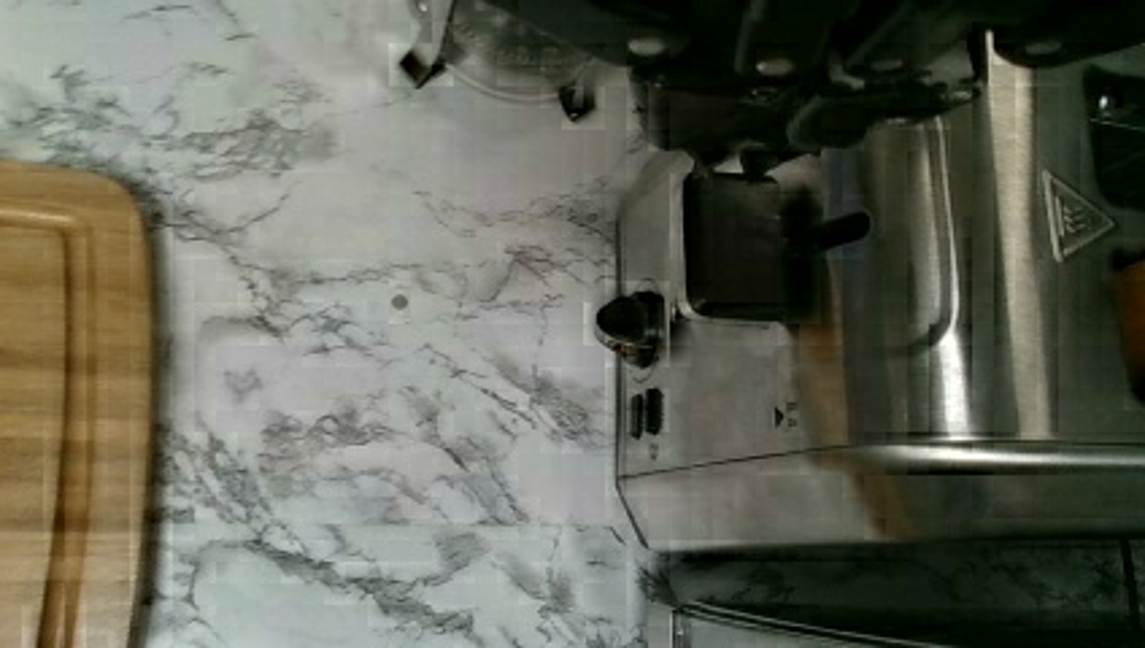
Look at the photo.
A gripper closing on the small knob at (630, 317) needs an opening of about 0.9 inches.
